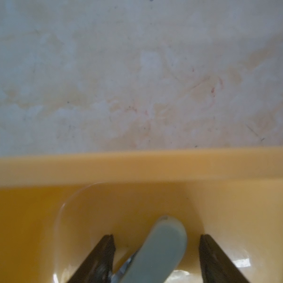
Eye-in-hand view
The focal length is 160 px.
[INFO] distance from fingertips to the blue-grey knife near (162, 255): 0.6in.
